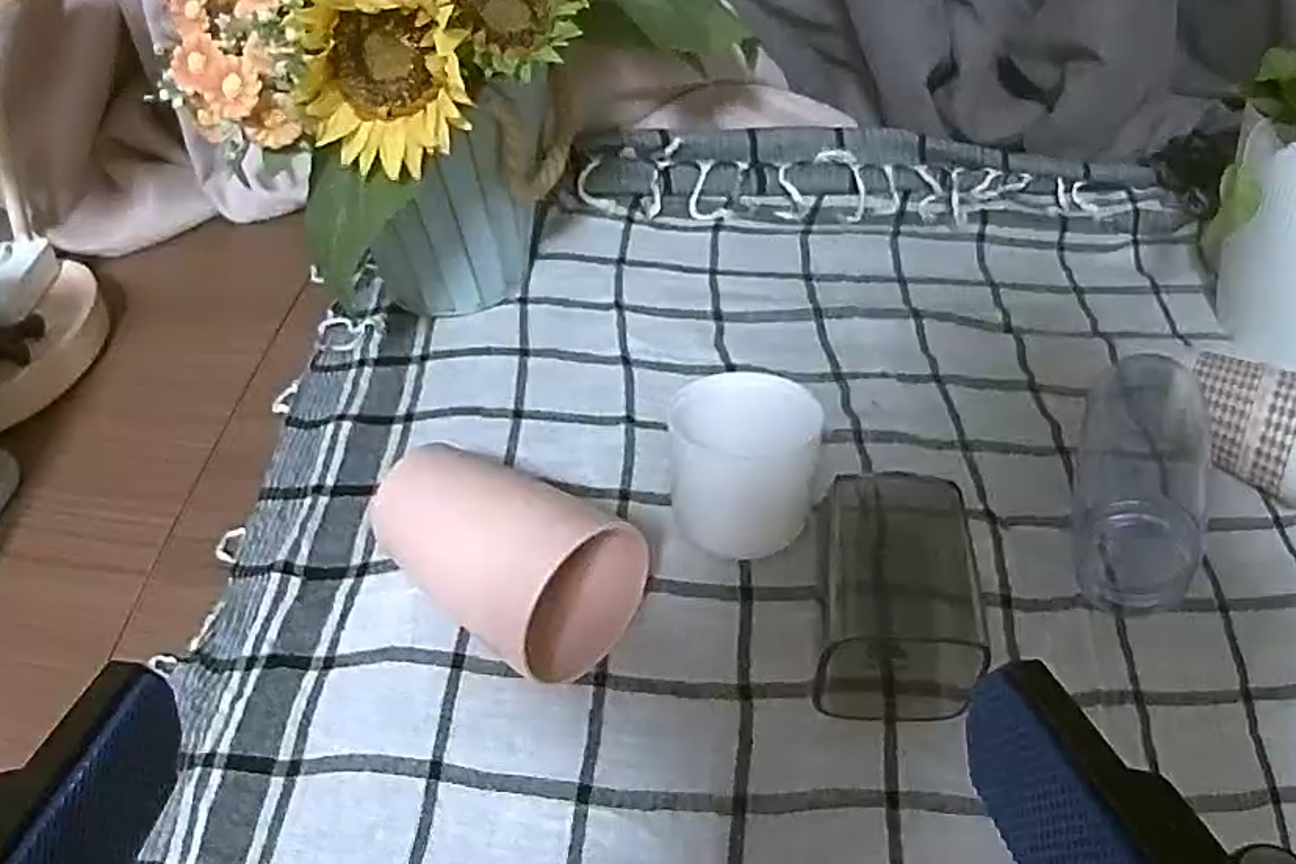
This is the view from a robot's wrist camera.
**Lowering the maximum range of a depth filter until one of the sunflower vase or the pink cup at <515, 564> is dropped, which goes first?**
the sunflower vase

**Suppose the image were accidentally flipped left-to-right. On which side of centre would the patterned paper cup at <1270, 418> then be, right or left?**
left

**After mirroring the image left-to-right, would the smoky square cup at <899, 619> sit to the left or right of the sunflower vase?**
left

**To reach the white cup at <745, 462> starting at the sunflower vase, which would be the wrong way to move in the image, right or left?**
left

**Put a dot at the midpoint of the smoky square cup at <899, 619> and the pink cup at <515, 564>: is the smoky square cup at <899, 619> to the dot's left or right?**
right

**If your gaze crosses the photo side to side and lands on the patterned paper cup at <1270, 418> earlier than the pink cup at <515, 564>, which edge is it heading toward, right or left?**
left

